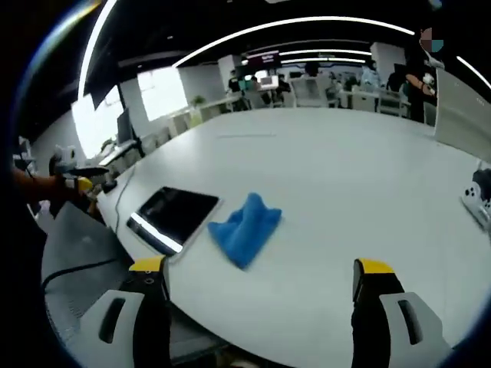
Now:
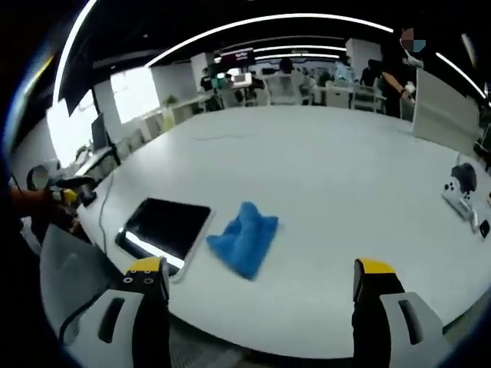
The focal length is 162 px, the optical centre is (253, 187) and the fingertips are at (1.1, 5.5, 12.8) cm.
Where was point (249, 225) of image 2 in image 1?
[250, 215]
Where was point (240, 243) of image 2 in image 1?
[239, 232]
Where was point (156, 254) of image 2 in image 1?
[160, 237]
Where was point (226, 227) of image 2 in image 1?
[230, 216]
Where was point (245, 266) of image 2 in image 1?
[239, 255]
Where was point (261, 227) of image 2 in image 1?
[262, 218]
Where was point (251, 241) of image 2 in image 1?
[249, 231]
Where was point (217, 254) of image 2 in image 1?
[216, 241]
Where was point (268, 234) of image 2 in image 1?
[269, 226]
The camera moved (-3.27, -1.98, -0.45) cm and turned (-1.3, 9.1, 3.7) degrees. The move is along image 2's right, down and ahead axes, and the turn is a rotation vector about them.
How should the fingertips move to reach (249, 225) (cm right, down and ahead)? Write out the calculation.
Same point in image 1: (250, 215)
Lens distortion: small
With the camera's turn undone = (250, 215) rotated by (1.3, -9.1, -3.7) degrees = (226, 213)
Shift in x = 226 - 249 = -23 px
Pixels from centre = 226 - 253 = -27 px
Depth = (focal length × move right - pixels from centre × move ahead) / shift = (162 × (-3.27) - (-27) × (-0.45)) / (-23) = (-529.74 - 12.15) / (-23) = -541.89 / (-23) = 23.6 cm
Right of the camera ≈ -0.6 cm
Down from the camera ≈ 5.7 cm
From the fingertips = (right, down, depth) - fingertips = (-0.6, 5.7, 23.6) - (1.1, 5.5, 12.8) = (-1.7, 0.2, 10.8) cm
If I closed now, would that point be between the fingertips? no
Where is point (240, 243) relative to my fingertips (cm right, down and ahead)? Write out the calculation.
Same point in image 1: (239, 232)
Lens distortion: small
With the camera's turn undone = (239, 232) rotated by (1.3, -9.1, -3.7) degrees = (216, 231)
Shift in x = 216 - 240 = -24 px
Pixels from centre = 216 - 253 = -37 px
Depth = (focal length × move right - pixels from centre × move ahead) / shift = (162 × (-3.27) - (-37) × (-0.45)) / (-24) = (-529.74 - 16.65) / (-24) = -546.39 / (-24) = 22.8 cm
Right of the camera ≈ -2.0 cm
Down from the camera ≈ 8.2 cm
From the fingertips = (right, down, depth) - fingertips = (-2.0, 8.2, 22.8) - (1.1, 5.5, 12.8) = (-3.1, 2.7, 10.0) cm
If I closed now, would that point be between the fingertips? no
